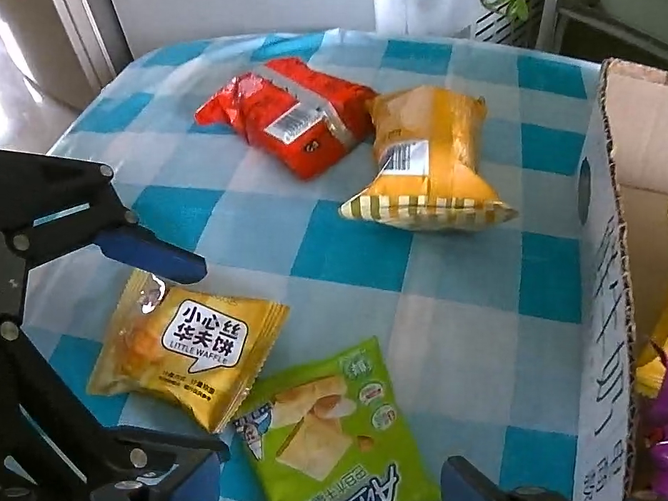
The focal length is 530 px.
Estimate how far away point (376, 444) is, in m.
0.199
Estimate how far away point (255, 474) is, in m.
0.203
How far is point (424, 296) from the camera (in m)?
0.248
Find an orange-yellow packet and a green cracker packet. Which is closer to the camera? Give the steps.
Orange-yellow packet: pixel (186, 347), depth ≈ 22.8 cm
Green cracker packet: pixel (325, 434), depth ≈ 20.4 cm
Depths: 20.4 < 22.8
Answer: green cracker packet
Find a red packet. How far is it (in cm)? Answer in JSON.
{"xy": [309, 118], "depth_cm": 29.8}
